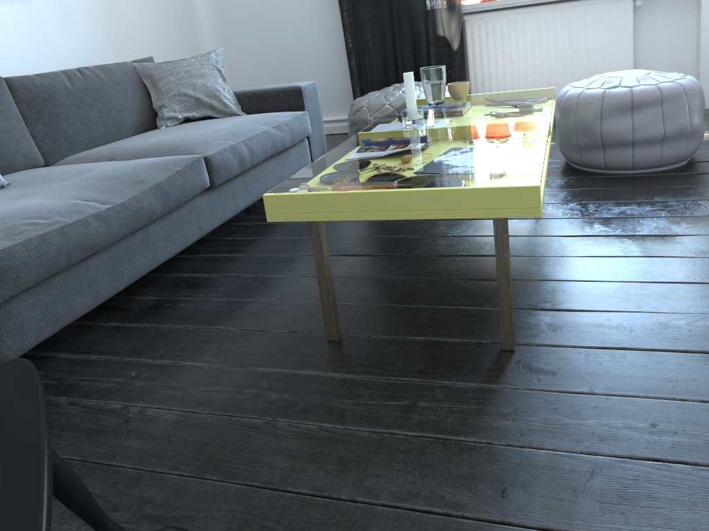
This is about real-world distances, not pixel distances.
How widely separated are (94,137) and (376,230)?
1335 mm

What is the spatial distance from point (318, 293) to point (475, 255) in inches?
20.0

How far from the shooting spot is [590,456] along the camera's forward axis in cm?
107

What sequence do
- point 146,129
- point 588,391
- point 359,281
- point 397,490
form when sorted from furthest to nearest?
point 146,129
point 359,281
point 588,391
point 397,490

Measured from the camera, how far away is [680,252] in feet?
5.80

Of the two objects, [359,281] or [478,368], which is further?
[359,281]

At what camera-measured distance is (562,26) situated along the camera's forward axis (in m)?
3.64

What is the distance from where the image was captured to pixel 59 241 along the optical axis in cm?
155

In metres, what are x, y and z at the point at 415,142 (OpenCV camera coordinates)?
(0.84, -1.67, 8.23)

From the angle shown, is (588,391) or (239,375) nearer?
(588,391)

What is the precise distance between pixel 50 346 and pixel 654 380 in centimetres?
151

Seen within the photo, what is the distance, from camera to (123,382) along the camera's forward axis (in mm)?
1496

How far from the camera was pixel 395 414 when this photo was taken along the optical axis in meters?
1.25

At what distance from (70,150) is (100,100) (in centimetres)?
30

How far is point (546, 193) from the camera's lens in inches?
95.6

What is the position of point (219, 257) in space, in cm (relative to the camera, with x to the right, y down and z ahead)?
(-48, -3, 222)

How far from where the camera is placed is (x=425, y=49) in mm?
3770

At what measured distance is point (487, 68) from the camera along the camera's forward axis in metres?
3.88

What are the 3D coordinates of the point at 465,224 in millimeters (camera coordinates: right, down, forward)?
(401, -149, 2217)

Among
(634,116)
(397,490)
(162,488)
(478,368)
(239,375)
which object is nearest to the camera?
(397,490)

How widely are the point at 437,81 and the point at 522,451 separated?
5.06ft

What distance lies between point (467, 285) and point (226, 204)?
1045 mm

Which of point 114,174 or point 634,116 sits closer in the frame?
point 114,174
